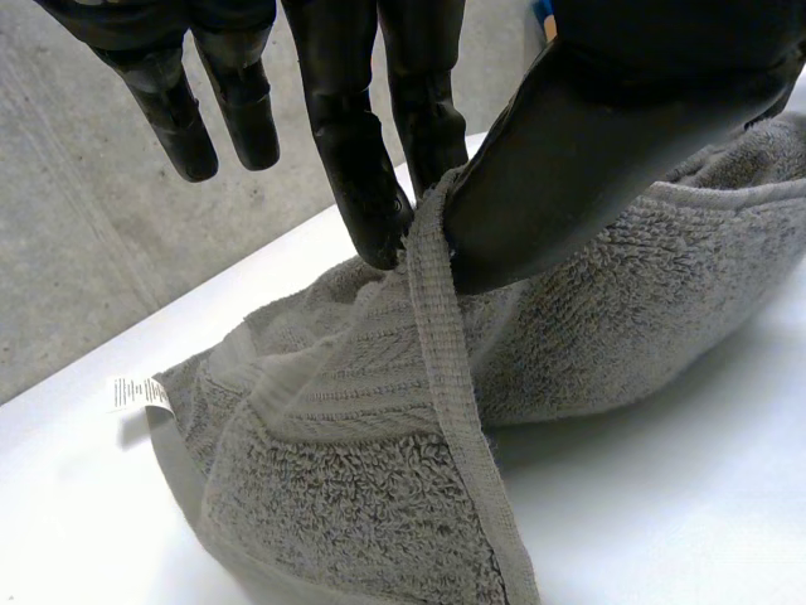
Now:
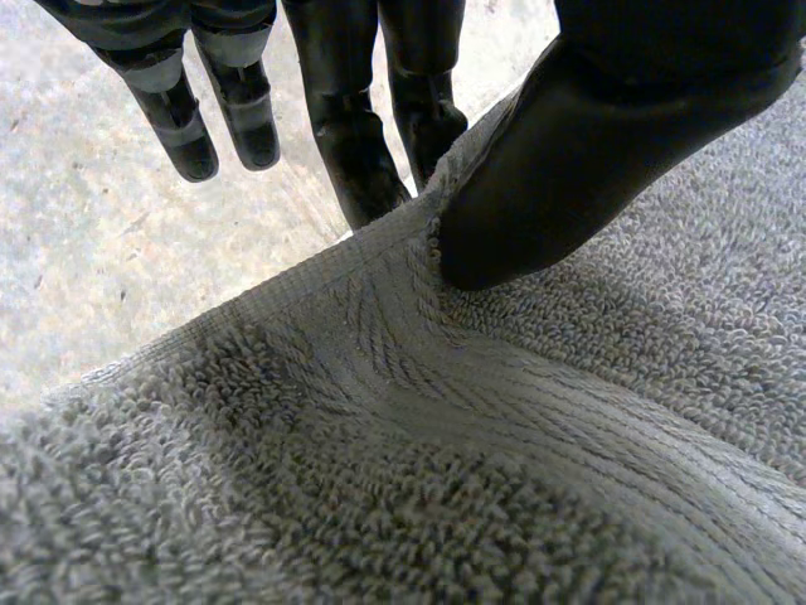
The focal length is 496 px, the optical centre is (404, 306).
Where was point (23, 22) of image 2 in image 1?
out of view
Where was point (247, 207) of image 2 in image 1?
[71, 272]
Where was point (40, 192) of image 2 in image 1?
out of view
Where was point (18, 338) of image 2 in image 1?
out of view
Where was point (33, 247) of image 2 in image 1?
out of view
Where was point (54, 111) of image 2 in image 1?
out of view
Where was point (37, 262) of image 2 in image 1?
out of view
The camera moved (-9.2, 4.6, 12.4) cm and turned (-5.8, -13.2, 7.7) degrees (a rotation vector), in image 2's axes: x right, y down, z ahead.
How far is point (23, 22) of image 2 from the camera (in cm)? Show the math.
Match in image 1: out of view, so can't triangulate
Estimated depth ≈ 41.8 cm
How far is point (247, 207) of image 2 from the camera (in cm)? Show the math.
Match in image 1: (71, 272)
Lens distortion: small
Corrected for the turn = (71, 272) rotated by (5.8, 13.2, -7.7) degrees = (210, 261)
Shift in y = 261 - 207 = 54 px
Pixels from centre = 261 - 306 = -45 px
Depth = (focal length * move down - pixels from centre * move ahead) / shift = (496 * 4.6 - (-45) * 12.4) / 54 = (2281.6 - (-558)) / 54 = 2839.6 / 54 = 52.6 cm
